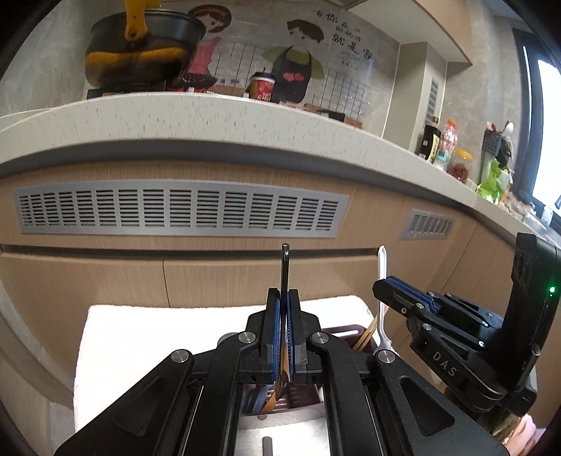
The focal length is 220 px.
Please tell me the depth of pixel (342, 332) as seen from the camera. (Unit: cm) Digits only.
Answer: 24.2
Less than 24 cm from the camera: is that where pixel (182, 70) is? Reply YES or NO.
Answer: NO
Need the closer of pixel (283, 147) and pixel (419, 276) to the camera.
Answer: pixel (283, 147)
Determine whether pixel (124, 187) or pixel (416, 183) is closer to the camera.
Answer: pixel (124, 187)
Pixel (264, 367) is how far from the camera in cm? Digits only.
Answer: 6.8
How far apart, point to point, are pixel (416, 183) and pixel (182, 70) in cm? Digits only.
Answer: 57.4
